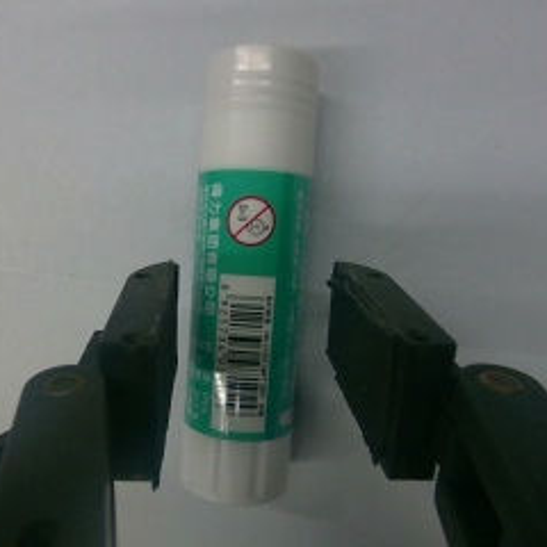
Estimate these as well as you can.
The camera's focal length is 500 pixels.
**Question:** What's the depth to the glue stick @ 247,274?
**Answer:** 0.104 metres.

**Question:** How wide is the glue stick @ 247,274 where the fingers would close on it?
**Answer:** 0.023 metres.

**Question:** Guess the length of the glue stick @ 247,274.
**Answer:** 0.097 metres.

